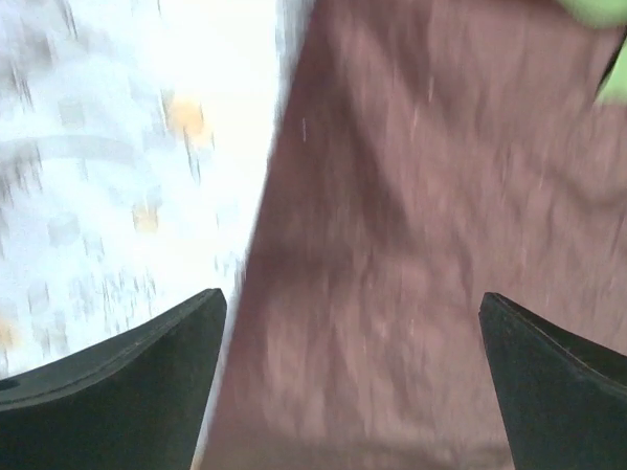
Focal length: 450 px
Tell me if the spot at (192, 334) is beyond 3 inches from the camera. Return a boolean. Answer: True
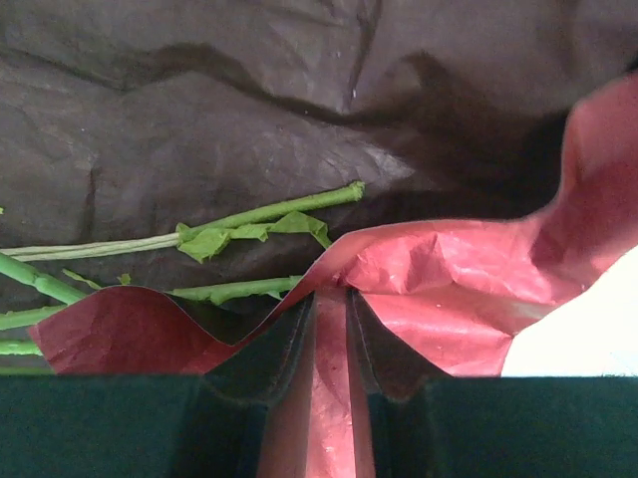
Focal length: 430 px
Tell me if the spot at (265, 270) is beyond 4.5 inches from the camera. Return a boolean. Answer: True
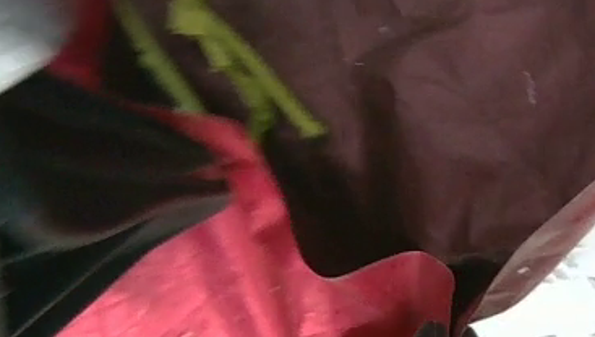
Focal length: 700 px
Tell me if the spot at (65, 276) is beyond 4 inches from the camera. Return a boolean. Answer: True
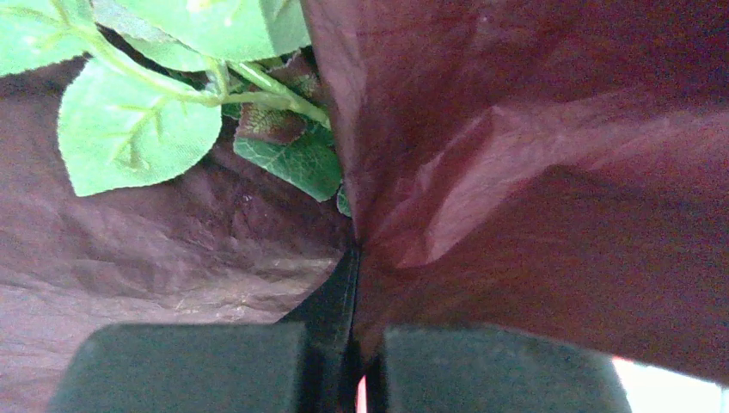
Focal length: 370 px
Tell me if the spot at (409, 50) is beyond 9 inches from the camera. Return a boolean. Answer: False
